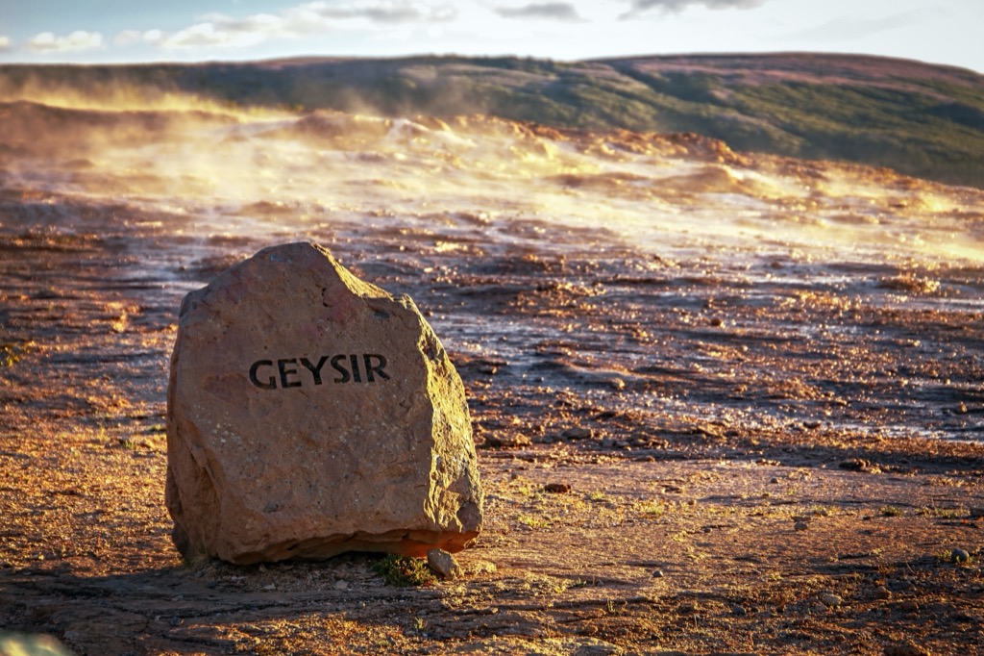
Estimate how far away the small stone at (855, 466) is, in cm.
938.3
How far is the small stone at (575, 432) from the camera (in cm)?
1063.3
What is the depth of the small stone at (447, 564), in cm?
589.5
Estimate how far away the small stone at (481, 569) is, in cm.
599.2
